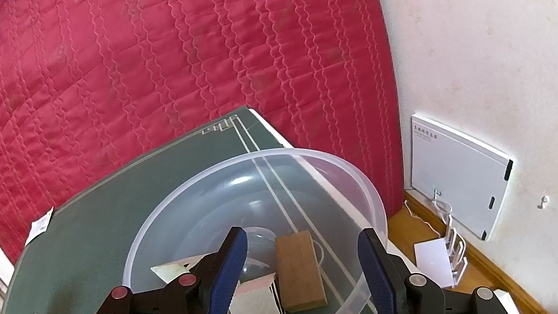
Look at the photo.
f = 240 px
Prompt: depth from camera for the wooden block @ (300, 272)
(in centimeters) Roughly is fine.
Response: ~15 cm.

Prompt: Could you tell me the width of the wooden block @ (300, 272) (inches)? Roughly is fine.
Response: ~1 in.

